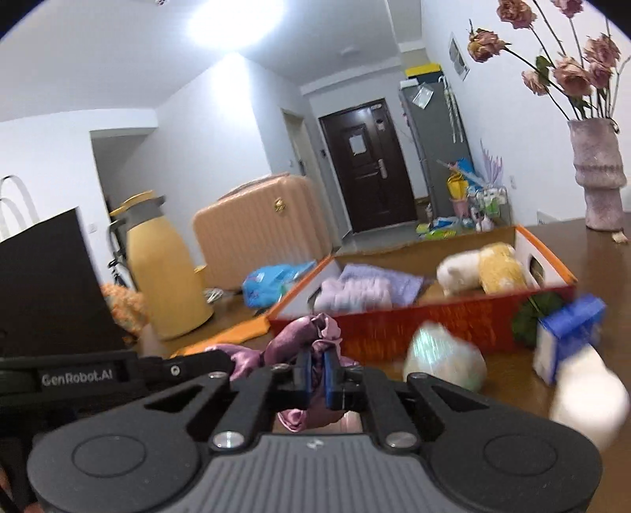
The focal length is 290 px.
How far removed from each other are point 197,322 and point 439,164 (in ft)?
9.48

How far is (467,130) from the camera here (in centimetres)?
228.3

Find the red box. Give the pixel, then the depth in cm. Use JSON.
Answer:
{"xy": [435, 316], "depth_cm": 25.1}

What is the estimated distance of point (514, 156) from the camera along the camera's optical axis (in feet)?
4.42

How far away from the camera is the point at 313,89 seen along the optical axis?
13.081ft

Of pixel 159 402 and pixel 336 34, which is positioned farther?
pixel 336 34

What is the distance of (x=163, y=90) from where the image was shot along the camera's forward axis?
252.4 centimetres

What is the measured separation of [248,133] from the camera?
8.739 feet

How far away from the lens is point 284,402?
0.09 meters

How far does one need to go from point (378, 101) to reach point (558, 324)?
4.93 metres

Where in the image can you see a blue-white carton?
(568,336)

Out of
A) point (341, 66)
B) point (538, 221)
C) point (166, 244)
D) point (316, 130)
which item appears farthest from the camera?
point (316, 130)

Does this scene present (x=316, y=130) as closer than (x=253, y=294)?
No

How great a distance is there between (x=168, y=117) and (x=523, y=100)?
358.7 cm

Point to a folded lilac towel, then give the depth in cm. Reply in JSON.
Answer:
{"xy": [363, 290], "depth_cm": 39.0}

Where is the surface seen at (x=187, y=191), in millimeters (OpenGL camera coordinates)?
(-1531, 1106, -3114)

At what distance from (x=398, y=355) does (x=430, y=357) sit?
85 mm

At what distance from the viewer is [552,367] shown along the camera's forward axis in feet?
0.58

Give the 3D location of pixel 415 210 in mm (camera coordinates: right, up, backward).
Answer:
(1610, 1230, -4525)

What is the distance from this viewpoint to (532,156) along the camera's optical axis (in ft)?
3.58
